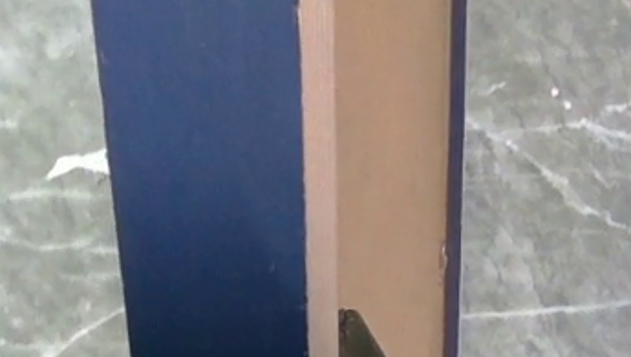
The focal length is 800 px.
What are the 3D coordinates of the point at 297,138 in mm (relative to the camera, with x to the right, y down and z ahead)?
(-2, -4, 75)

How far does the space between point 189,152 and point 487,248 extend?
378 millimetres

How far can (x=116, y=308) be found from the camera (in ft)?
1.346

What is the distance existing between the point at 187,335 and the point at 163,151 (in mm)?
20

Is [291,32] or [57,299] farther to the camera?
[57,299]

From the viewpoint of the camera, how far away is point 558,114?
1.398 ft

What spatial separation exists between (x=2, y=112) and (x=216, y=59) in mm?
339

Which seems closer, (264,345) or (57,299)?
(264,345)

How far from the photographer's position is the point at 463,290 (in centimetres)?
44.0

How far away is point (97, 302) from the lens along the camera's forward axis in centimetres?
40.8

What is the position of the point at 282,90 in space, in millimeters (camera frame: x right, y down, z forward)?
(-3, -8, 74)

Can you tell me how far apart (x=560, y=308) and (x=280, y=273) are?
406mm

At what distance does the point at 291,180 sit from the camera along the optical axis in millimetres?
76

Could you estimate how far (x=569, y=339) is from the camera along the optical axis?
458 millimetres

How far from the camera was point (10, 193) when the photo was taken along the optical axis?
1.276 ft

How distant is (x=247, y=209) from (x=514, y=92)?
14.27 inches

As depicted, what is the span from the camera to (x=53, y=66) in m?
0.380

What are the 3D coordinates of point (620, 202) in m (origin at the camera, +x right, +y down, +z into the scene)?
(0.169, 0.014, 0.443)

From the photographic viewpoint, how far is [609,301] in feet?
1.495
